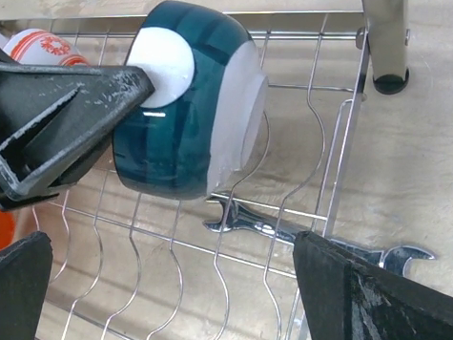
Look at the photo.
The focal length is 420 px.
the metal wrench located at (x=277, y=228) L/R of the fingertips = Right.
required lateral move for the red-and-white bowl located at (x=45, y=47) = Left.
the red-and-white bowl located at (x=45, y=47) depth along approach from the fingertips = 19.9 cm.
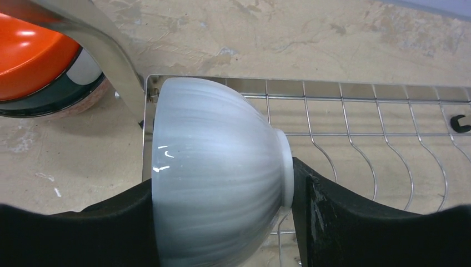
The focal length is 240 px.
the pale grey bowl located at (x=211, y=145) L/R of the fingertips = Left.
